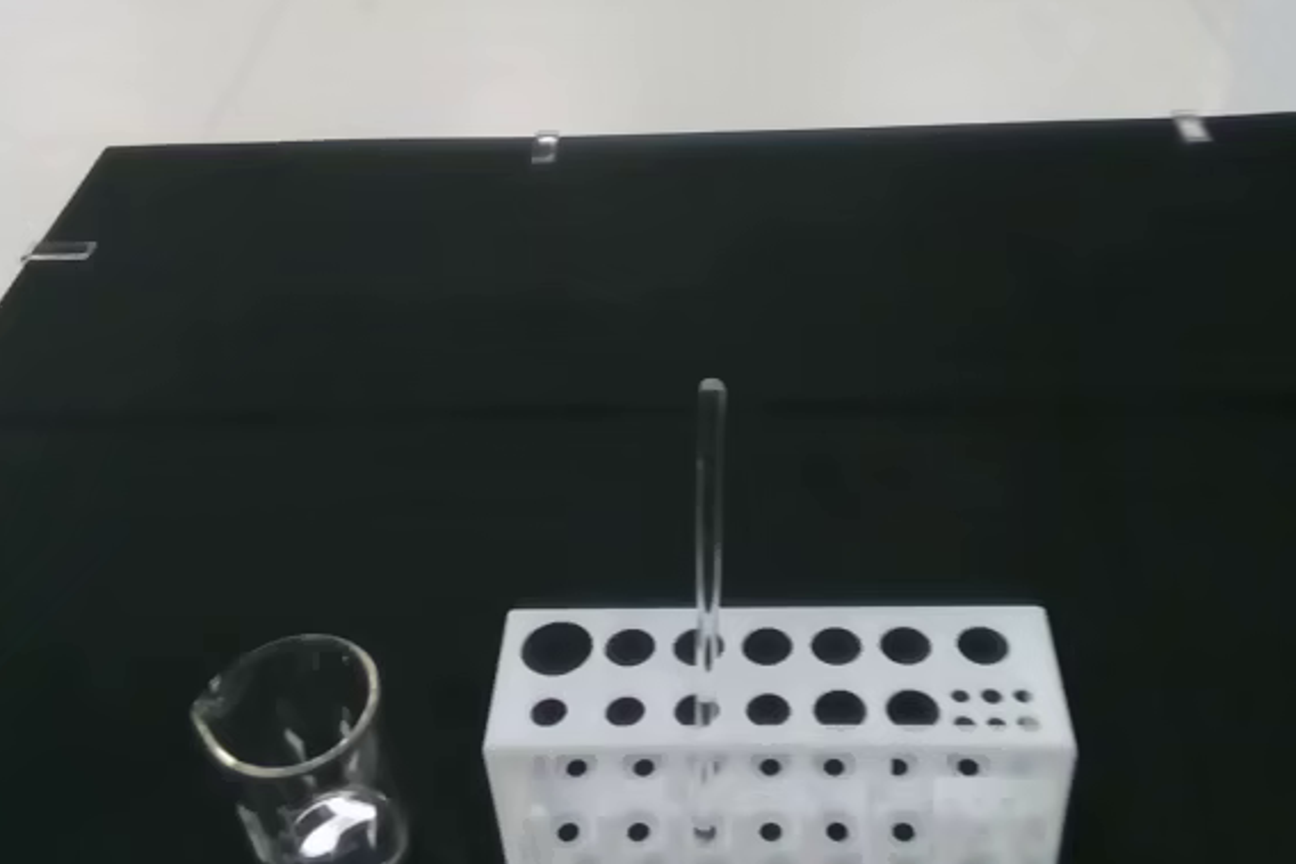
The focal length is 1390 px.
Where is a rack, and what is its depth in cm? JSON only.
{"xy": [781, 753], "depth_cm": 53.6}
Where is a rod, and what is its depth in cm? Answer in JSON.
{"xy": [706, 568], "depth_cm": 51.3}
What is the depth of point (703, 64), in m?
2.71
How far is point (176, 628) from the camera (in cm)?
70.9
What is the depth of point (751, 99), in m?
2.60
